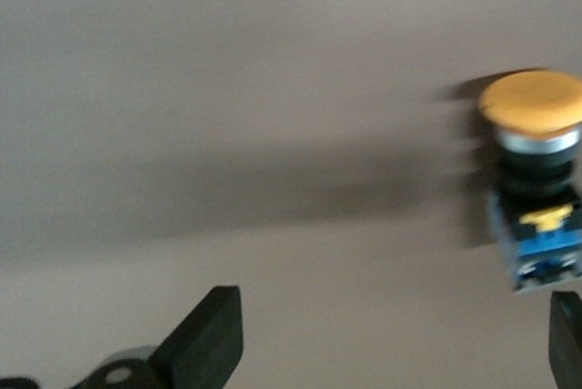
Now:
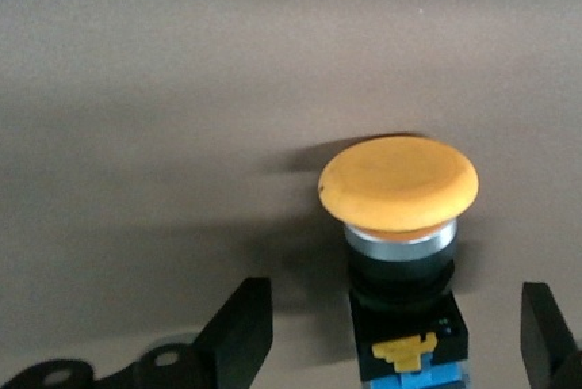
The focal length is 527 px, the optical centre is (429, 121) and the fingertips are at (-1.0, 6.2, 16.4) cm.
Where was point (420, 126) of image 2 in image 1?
[548, 62]
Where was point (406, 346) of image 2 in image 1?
[544, 214]
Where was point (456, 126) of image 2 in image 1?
[574, 62]
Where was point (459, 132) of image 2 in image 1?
[575, 66]
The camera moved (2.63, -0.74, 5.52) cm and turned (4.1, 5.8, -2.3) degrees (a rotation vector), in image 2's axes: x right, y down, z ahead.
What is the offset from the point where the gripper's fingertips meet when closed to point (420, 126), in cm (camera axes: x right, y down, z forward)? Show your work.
In image 1: (548, 62)
Lens distortion: small
With the camera's turn undone = (548, 62) rotated by (-4.1, -5.8, 2.3) degrees = (494, 104)
Disparity in x = 494 - 420 = 74 px
Pixels from centre = 494 - 429 = 65 px
Depth = (focal length * move right - pixels from centre * move ahead) / disparity = (527 * 2.63 - 65 * 5.52) / 74 = (1386.01 - 358.8) / 74 = 1027.21 / 74 = 13.9 cm
Right of the camera = (x - centre x) * depth / focal length = (420 - 429) * 13.9 / 527 = -0.2 cm
Down from the camera = (y - centre y) * depth / focal length = (126 - 121) * 13.9 / 527 = 0.1 cm
Offset = (right, down, depth) - fingertips = (-0.2, 0.1, 13.9) - (-1.0, 6.2, 16.4) = (0.8, -6.1, -2.5) cm
Between the fingers? no
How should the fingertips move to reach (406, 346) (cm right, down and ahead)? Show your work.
In image 1: (544, 214)
Lens distortion: small
With the camera's turn undone = (544, 214) rotated by (-4.1, -5.8, 2.3) degrees = (486, 255)
Disparity in y = 255 - 346 = -91 px
Pixels from centre = 255 - 121 = 134 px
Depth = (focal length * move down - pixels from centre * move ahead) / disparity = (527 * (-0.74) - 134 * 5.52) / (-91) = (-389.98 - 739.68) / (-91) = -1129.66 / (-91) = 12.4 cm
Right of the camera = (x - centre x) * depth / focal length = (406 - 429) * 12.4 / 527 = -0.5 cm
Down from the camera = (y - centre y) * depth / focal length = (346 - 121) * 12.4 / 527 = 5.3 cm
Offset = (right, down, depth) - fingertips = (-0.5, 5.3, 12.4) - (-1.0, 6.2, 16.4) = (0.5, -0.9, -4.0) cm
Between the fingers? maybe
